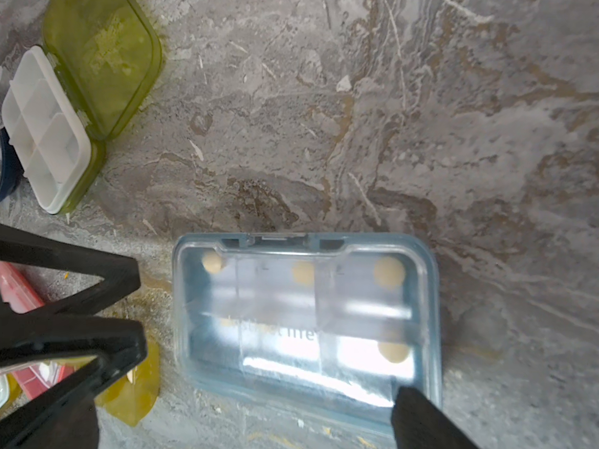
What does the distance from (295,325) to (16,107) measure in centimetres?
23.5

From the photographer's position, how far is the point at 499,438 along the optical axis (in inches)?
5.50

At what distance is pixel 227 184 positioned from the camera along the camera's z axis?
0.175m

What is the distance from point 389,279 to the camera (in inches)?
5.32

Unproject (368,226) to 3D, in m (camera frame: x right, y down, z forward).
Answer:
(0.027, 0.000, 0.150)

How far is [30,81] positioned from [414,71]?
0.775ft

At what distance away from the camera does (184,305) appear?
174mm

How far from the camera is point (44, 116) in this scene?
0.669 feet

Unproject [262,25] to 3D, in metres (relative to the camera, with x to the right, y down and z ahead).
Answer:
(-0.018, -0.086, 0.158)

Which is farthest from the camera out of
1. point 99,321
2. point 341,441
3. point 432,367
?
point 341,441

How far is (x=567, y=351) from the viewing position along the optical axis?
0.129 m

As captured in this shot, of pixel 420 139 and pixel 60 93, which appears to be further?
pixel 60 93

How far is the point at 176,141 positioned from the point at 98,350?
0.364ft

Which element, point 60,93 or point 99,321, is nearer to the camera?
point 99,321

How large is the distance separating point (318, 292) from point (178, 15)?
0.494 feet

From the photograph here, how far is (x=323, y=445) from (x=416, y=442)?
91 millimetres

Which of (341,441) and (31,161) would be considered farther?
(31,161)

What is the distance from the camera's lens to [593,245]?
4.85 inches

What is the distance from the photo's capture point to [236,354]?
16.8cm

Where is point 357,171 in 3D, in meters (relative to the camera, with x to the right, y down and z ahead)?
(0.023, -0.021, 0.149)

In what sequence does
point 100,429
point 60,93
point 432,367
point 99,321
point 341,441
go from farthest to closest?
point 100,429 → point 60,93 → point 341,441 → point 432,367 → point 99,321

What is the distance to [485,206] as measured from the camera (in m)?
0.133

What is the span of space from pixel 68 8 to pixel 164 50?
93 millimetres
